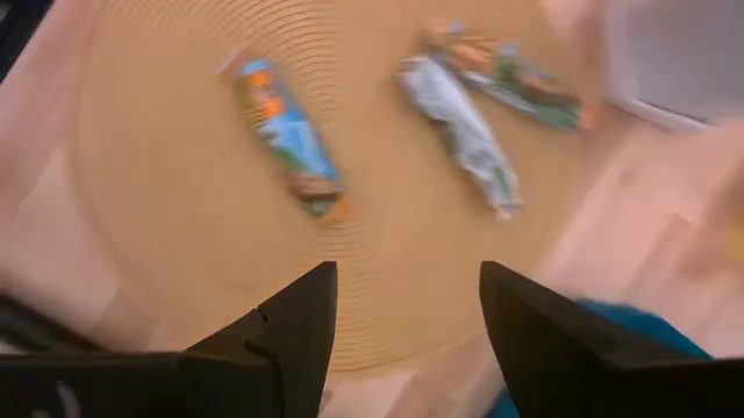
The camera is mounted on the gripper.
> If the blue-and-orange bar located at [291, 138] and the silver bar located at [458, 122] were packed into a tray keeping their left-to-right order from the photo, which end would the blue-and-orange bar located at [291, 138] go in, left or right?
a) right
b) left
b
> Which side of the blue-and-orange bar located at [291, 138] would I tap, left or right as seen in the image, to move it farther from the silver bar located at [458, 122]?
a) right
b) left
a
